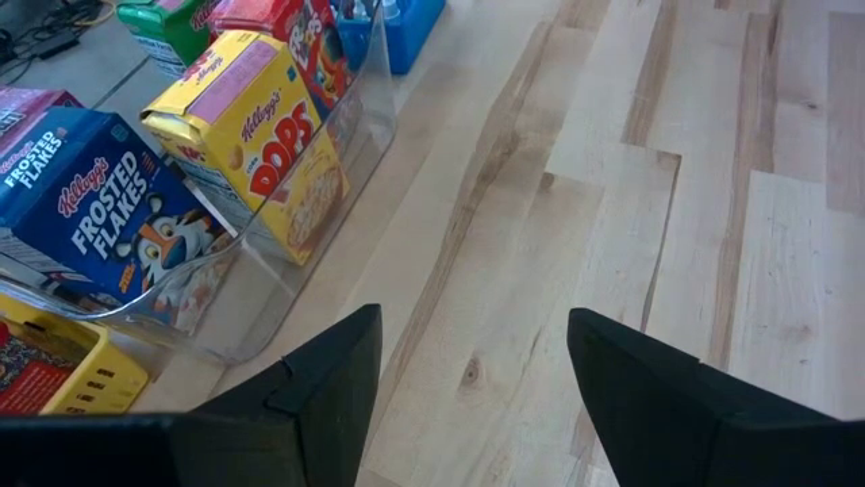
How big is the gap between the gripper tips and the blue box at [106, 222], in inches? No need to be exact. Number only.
8
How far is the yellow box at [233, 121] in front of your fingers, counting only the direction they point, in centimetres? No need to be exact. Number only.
12
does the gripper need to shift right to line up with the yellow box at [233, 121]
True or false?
false
